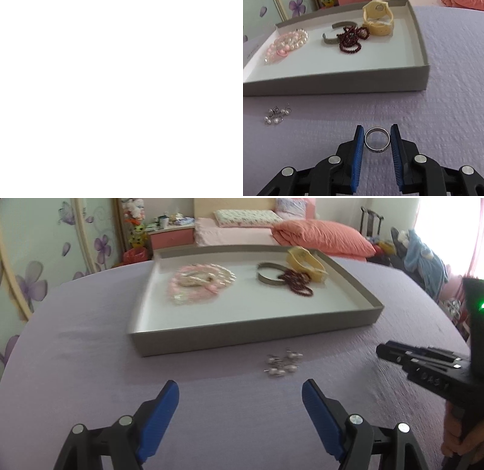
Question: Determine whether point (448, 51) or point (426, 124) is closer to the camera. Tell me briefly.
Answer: Between point (448, 51) and point (426, 124), the one that comes first in depth is point (426, 124).

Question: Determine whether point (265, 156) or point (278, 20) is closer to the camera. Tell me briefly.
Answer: Between point (265, 156) and point (278, 20), the one that comes first in depth is point (265, 156).

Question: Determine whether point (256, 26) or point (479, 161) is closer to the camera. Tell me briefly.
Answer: Between point (256, 26) and point (479, 161), the one that comes first in depth is point (479, 161).

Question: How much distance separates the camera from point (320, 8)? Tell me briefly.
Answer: Relative to the camera, point (320, 8) sits at a depth of 2009 mm.

